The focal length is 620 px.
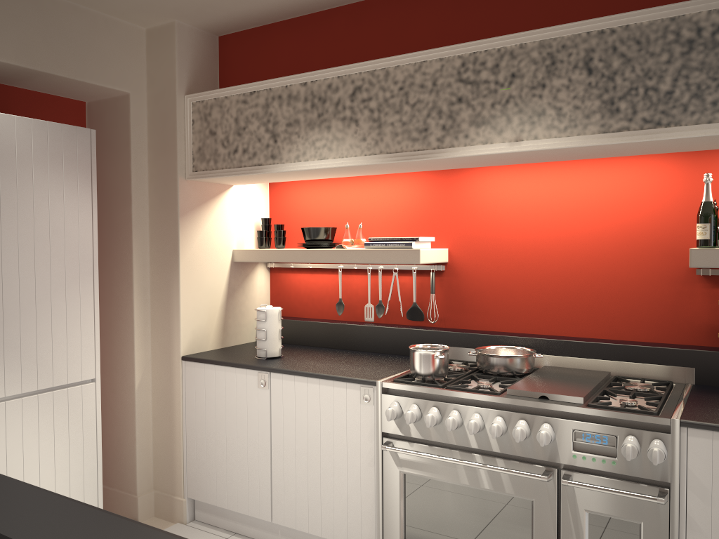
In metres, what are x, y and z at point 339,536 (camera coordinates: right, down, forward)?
(-0.10, 1.38, 3.17)

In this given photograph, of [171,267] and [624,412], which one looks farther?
[171,267]

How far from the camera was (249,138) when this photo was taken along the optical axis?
3.49 meters

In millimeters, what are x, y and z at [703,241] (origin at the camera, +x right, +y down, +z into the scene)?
(1499, -108, 2716)

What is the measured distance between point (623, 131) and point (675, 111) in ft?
0.63

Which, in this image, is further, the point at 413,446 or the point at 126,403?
the point at 126,403

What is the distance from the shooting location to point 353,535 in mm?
3125

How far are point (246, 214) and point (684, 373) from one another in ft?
9.06

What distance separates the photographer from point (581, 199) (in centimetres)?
328

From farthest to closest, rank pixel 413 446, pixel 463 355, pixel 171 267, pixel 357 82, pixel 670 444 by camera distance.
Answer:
1. pixel 171 267
2. pixel 463 355
3. pixel 357 82
4. pixel 413 446
5. pixel 670 444

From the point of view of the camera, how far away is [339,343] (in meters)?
3.95

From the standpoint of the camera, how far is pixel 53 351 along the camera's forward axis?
301 cm

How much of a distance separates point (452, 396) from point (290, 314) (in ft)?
5.80

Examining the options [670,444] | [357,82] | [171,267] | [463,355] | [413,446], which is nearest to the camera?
[670,444]

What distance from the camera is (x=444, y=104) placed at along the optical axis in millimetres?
2861

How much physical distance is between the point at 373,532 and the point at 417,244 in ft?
4.98

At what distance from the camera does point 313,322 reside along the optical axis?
4.06 meters

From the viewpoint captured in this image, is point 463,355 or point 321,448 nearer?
point 321,448

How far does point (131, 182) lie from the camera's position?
3.75m

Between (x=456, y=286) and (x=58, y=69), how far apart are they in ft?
8.21

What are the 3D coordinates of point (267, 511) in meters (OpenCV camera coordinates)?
(-0.51, 1.35, 3.42)

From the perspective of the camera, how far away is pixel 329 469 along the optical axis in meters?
3.19

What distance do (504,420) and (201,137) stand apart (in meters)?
2.34
